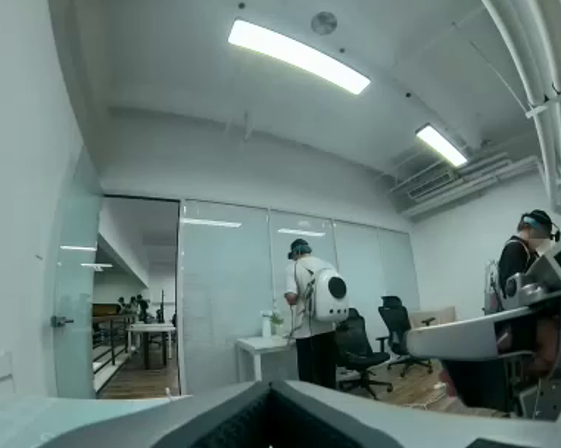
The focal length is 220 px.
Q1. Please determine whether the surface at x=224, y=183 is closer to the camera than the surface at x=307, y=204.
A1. yes

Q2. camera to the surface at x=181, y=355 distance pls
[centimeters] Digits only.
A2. 183

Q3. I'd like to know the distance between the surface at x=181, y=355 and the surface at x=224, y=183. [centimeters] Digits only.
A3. 209

